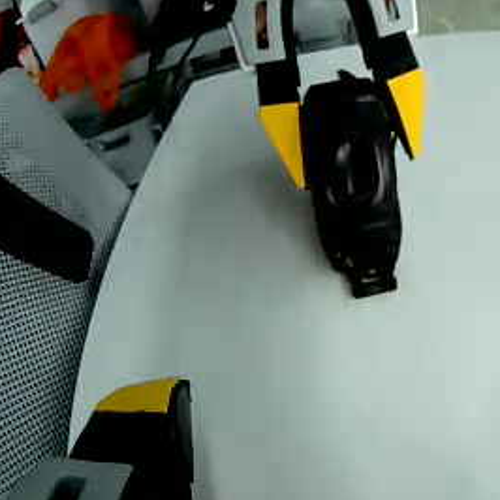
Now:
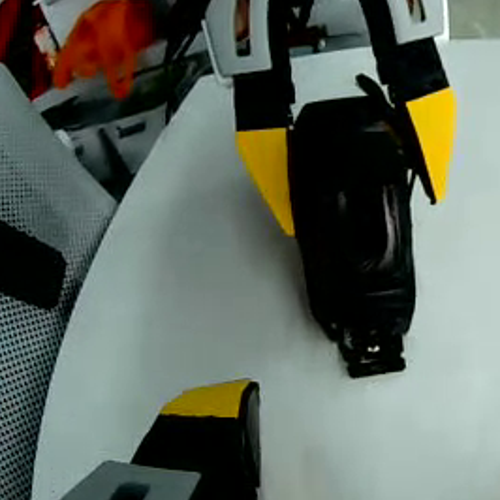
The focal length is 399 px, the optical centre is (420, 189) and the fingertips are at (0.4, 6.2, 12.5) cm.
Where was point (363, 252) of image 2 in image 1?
[359, 191]
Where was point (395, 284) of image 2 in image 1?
[384, 216]
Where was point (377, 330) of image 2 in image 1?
[372, 257]
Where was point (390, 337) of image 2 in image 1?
[382, 259]
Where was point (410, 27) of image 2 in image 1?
[388, 23]
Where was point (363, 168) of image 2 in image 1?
[363, 122]
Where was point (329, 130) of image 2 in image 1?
[332, 101]
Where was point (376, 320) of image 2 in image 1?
[371, 249]
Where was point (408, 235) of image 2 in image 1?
[394, 179]
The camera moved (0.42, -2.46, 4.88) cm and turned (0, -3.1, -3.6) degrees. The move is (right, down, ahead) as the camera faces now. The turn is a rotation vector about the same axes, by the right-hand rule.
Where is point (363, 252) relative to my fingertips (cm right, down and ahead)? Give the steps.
Same point in image 1: (359, 191)
Lens distortion: small
Corrected for the turn = (359, 191) rotated by (0, 3.1, 3.6) degrees = (381, 188)
Parallax in y = 188 − 252 = -64 px
Pixels from centre = 188 − 189 = -1 px
Depth = (focal length × move down − pixels from centre × move ahead) / parallax = (399 × (-2.46) − (-1) × 4.88) / (-64) = (-981.54 − (-4.88)) / (-64) = -976.66 / (-64) = 15.3 cm
Right of the camera = (x − centre x) × depth / focal length = (363 − 420) × 15.3 / 399 = -2.2 cm
Down from the camera = (y − centre y) × depth / focal length = (252 − 189) × 15.3 / 399 = 2.4 cm
From the fingertips = (right, down, depth) − fingertips = (-2.2, 2.4, 15.3) − (0.4, 6.2, 12.5) = (-2.6, -3.8, 2.8) cm
Would the fingertips close on that exact spot? no
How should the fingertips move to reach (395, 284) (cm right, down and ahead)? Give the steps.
Same point in image 1: (384, 216)
Lens distortion: small
Corrected for the turn = (384, 216) rotated by (0, 3.1, 3.6) degrees = (404, 214)
Parallax in y = 214 − 284 = -70 px
Pixels from centre = 214 − 189 = 25 px
Depth = (focal length × move down − pixels from centre × move ahead) / parallax = (399 × (-2.46) − 25 × 4.88) / (-70) = (-981.54 − 122) / (-70) = -1103.54 / (-70) = 15.8 cm
Right of the camera = (x − centre x) × depth / focal length = (395 − 420) × 15.8 / 399 = -1.0 cm
Down from the camera = (y − centre y) × depth / focal length = (284 − 189) × 15.8 / 399 = 3.8 cm
From the fingertips = (right, down, depth) − fingertips = (-1.0, 3.8, 15.8) − (0.4, 6.2, 12.5) = (-1.4, -2.4, 3.3) cm
Would the fingertips close on that exact spot? no
